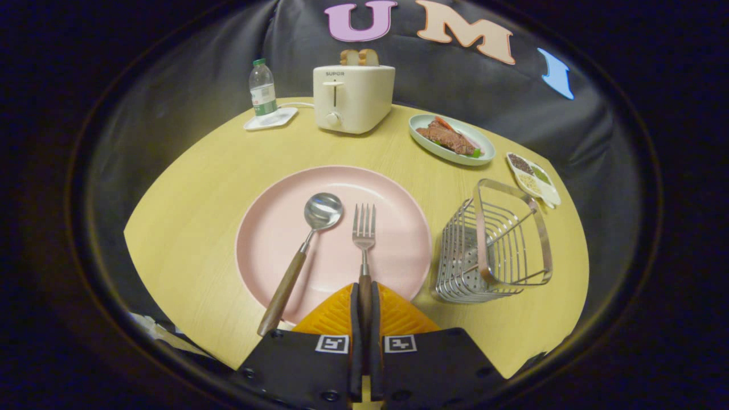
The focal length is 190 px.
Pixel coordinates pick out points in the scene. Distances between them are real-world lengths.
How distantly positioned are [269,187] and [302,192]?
1.79 inches

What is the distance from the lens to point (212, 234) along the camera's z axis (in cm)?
19.1

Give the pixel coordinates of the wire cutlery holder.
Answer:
[492,245]

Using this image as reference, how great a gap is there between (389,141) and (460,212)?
0.243 m

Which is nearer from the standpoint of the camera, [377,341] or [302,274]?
[377,341]

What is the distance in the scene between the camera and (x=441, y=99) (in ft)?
1.685

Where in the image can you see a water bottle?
[262,88]

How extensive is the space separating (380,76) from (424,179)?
245 mm

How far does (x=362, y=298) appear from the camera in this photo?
4.57 inches

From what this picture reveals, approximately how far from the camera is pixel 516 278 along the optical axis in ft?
0.588

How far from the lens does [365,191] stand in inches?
9.46

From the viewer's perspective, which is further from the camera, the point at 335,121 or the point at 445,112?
the point at 445,112

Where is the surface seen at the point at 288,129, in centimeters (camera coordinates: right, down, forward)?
(-18.6, -21.9, 36.4)

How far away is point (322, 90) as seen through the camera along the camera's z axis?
0.861ft

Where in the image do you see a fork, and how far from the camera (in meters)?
[364, 230], 0.202 meters

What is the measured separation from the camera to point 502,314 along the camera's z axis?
14.8cm

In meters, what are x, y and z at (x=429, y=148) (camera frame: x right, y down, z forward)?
(0.110, -0.131, 0.308)

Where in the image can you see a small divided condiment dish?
(533, 179)

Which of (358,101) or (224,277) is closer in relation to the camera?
(224,277)

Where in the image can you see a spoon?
(307, 242)

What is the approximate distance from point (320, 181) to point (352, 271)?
0.455 feet

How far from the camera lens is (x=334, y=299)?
0.111 m

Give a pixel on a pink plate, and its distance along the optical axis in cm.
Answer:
[393, 205], 22.5 cm
